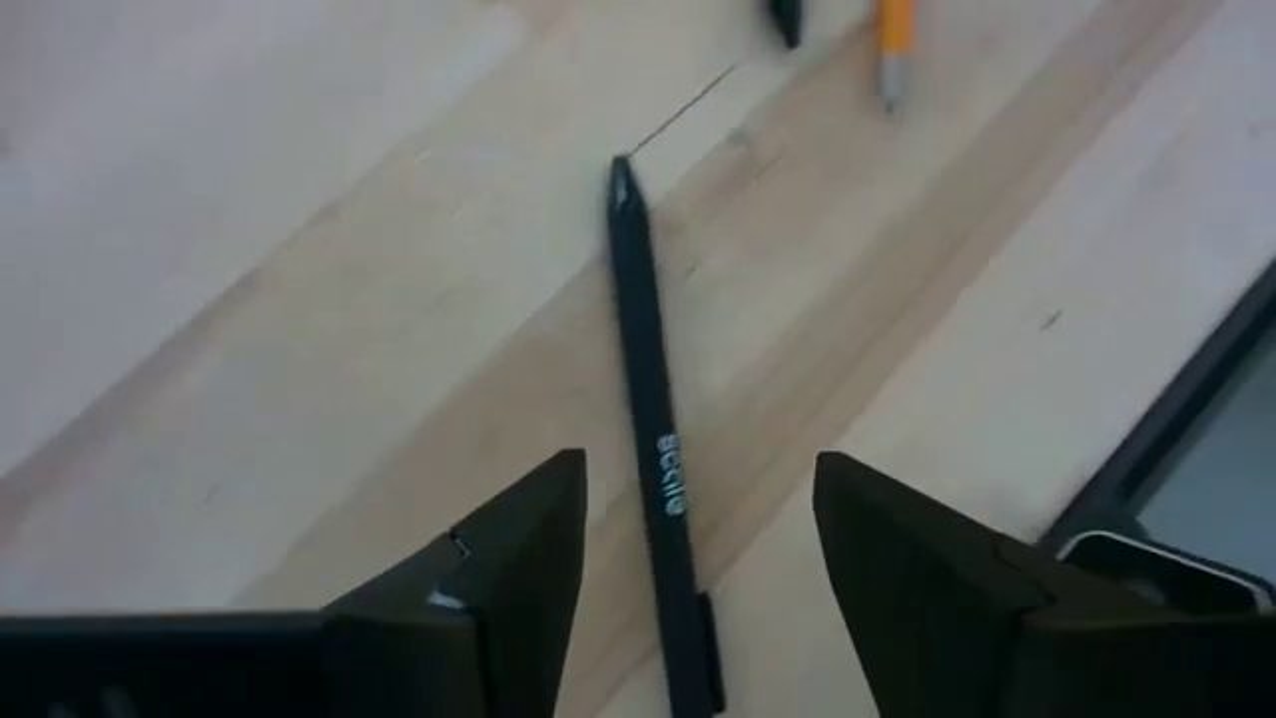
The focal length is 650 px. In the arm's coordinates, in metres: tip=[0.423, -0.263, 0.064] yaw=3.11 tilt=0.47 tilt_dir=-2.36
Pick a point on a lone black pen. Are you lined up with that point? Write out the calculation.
Lone black pen: at (654, 439)
Going straight down, the gripper lands at: (640, 453)
Error right in the picture ≈ 0.003 m
Error up in the picture ≈ 0.003 m
Picture right, in the arm's axes = (cos(yaw), sin(yaw)) = (cos(3.11), sin(3.11)) = (-1.000, 0.032)
Picture up, in the arm's axes = (-sin(yaw), cos(yaw)) = (-0.032, -1.000)
Move = error right × picture right + error up × picture up = 0.003 × (-1.000, 0.032) + 0.003 × (-0.032, -1.000) = (-0.003, -0.003) m
Target = tip + move = (0.423, -0.263) + (-0.003, -0.003) = (0.420, -0.266) m
Length of the move = √((-0.003)² + (-0.003)²) = 0.004 m
Lined up (within 0.02 m)? 0.004 < 0.02, so yes
